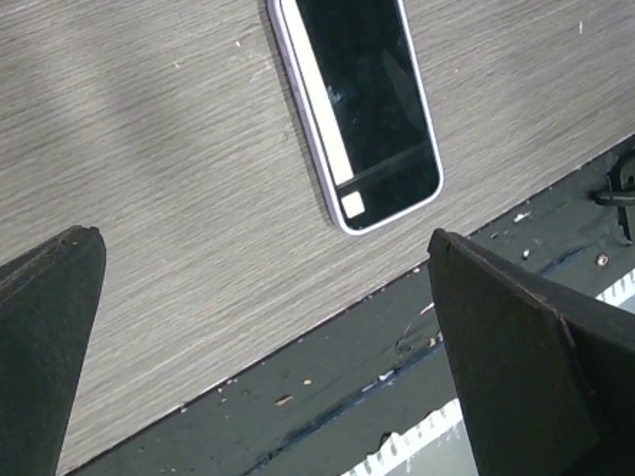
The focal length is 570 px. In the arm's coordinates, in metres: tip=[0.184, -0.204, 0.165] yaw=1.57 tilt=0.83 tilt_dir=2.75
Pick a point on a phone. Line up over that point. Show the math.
Phone: pixel (339, 19)
Spot straight below the gripper: (153, 169)
Gap right in the image ~ 0.099 m
Gap up in the image ~ 0.078 m
Image right, in the arm's axes = (cos(yaw), sin(yaw)) = (cos(1.57), sin(1.57)) = (0.001, 1.000)
Image up, in the arm's axes = (-sin(yaw), cos(yaw)) = (-1.000, 0.001)
Move = gap right * image right + gap up * image up = 0.099 * (0.001, 1.000) + 0.078 * (-1.000, 0.001) = (-0.078, 0.099) m
Target = tip + move = (0.184, -0.204) + (-0.078, 0.099) = (0.106, -0.105) m
Length of the move = sqrt((-0.078)**2 + 0.099**2) = 0.126 m
Lined up before moving (within 0.02 m)? 0.126 >= 0.02, so no
